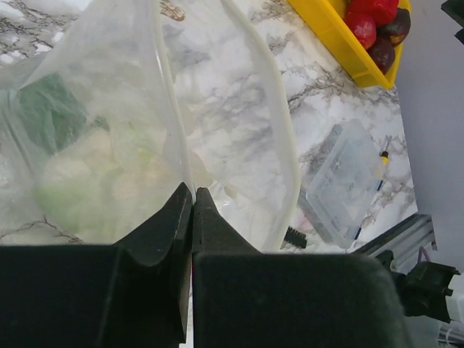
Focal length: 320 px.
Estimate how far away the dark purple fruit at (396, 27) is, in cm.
64.0
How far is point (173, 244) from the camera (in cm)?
8.0
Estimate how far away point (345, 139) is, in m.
0.578
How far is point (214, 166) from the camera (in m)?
0.455
